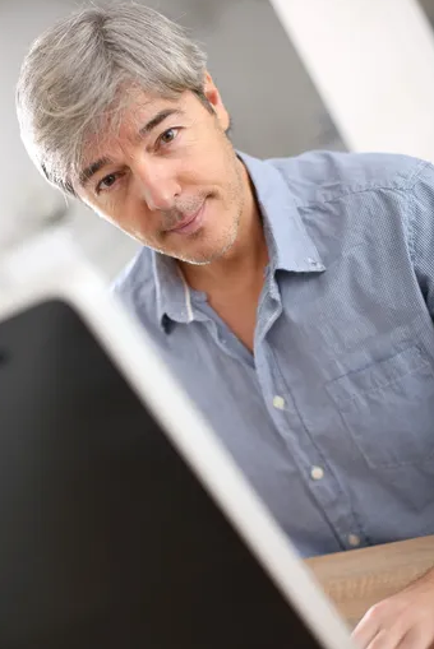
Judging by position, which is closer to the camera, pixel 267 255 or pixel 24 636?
pixel 24 636

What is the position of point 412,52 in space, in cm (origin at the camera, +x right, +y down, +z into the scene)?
(57, -80, 250)

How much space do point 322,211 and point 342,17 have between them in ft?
4.73

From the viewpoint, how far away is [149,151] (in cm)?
122

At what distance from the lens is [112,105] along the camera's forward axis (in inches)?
46.8

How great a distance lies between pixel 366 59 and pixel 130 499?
2.32 m

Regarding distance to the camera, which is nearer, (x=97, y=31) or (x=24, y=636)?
(x=24, y=636)

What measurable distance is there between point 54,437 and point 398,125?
2.32m

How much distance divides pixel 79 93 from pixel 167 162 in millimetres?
155

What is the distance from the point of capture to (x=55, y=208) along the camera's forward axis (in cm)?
302

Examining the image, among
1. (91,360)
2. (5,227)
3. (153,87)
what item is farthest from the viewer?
(5,227)

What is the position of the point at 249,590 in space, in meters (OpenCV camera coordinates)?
(0.02, 0.14, 0.45)

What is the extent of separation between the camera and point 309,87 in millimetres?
2588

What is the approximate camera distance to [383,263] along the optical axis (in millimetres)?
1225

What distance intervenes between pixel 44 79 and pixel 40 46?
6 centimetres

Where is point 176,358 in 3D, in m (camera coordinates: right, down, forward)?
(-0.07, 0.06, 1.44)

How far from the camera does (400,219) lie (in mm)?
1202

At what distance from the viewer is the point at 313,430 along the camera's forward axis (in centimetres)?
129

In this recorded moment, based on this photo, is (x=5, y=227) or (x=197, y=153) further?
(x=5, y=227)

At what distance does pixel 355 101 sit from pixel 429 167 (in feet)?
4.69

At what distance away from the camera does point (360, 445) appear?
128 centimetres

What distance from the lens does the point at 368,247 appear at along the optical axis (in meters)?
1.24

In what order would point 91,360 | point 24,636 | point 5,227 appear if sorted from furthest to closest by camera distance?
point 5,227, point 24,636, point 91,360
